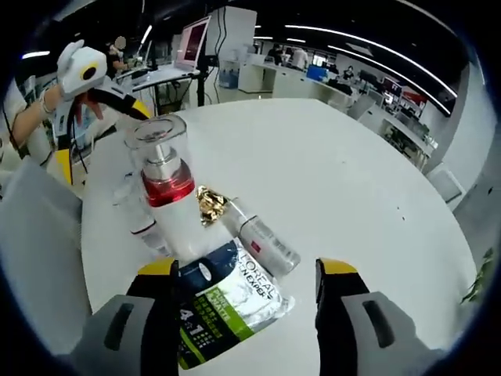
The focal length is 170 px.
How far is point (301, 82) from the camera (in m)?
2.014
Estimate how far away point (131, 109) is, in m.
0.203
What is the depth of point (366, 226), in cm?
24.7
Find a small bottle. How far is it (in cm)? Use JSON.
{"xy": [267, 248], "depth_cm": 18.2}
